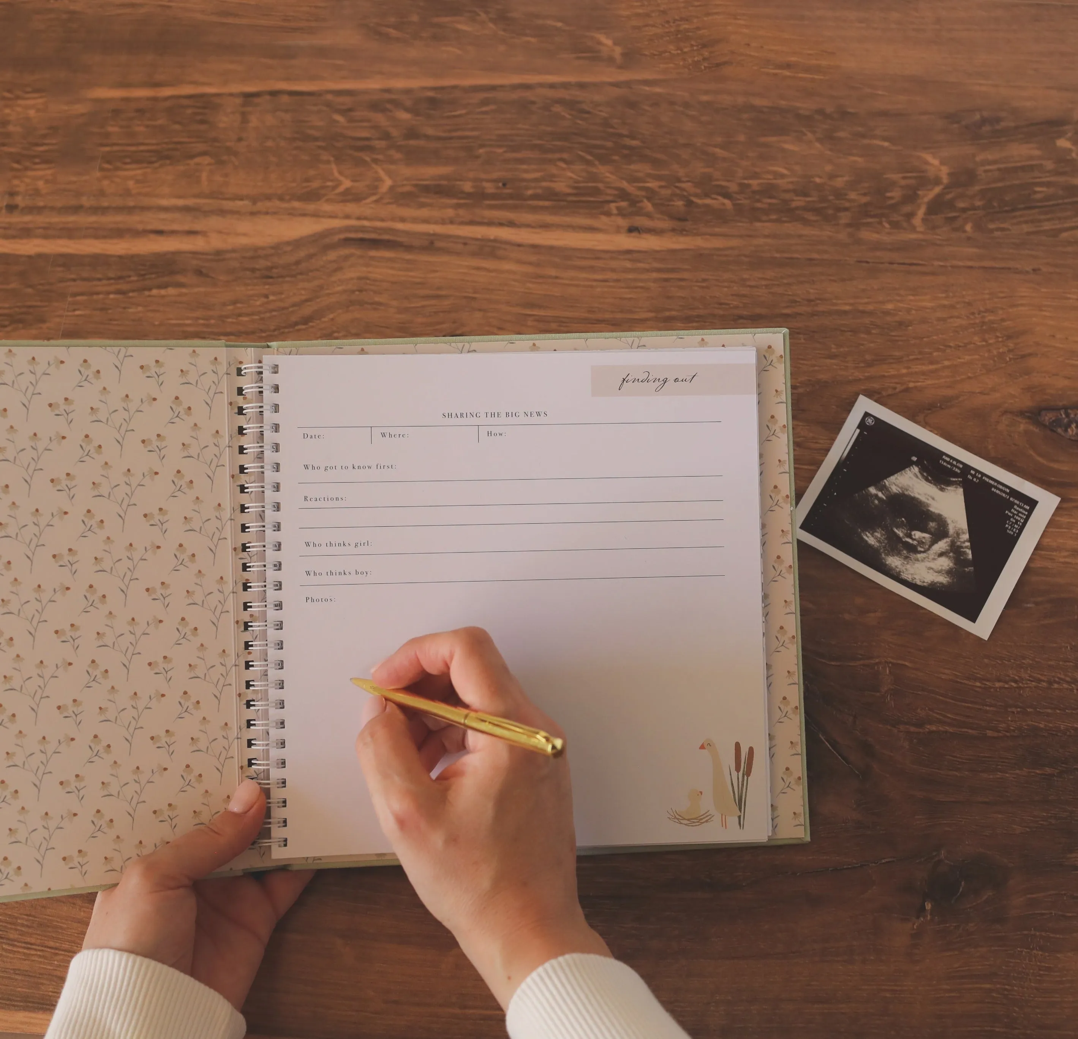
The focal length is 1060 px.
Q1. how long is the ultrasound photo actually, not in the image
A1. ~11.2 cm.

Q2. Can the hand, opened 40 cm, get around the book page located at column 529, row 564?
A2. Yes.

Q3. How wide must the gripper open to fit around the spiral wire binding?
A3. ~1.6 cm.

